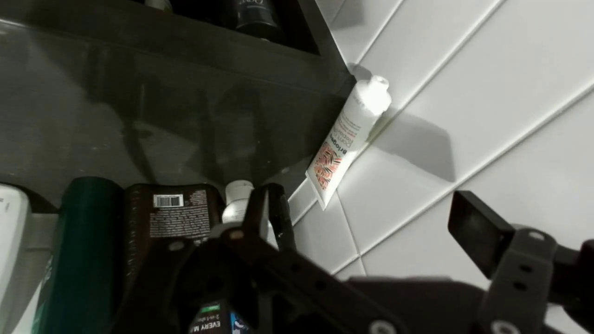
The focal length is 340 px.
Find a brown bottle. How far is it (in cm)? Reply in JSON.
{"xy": [181, 208], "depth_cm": 30.1}
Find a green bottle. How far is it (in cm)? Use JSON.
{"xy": [93, 232], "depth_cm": 25.5}
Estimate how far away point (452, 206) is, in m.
0.159
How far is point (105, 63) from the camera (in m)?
0.202
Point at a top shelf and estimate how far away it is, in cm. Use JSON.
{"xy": [185, 101], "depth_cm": 23.8}
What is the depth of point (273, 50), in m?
0.271
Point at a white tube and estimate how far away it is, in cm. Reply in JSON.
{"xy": [344, 138], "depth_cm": 26.7}
